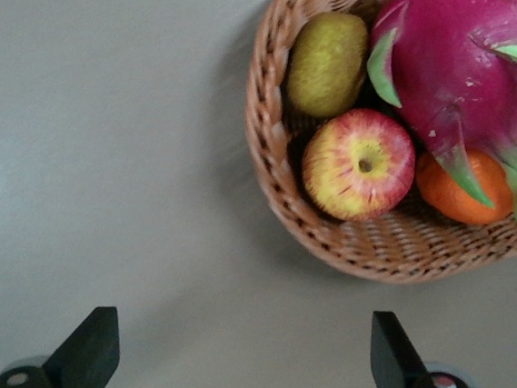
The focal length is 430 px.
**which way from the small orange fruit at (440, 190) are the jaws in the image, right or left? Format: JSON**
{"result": "left"}

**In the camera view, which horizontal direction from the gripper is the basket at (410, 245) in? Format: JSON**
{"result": "right"}

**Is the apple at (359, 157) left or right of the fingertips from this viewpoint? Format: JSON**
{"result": "right"}

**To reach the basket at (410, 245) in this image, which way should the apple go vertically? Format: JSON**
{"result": "down"}

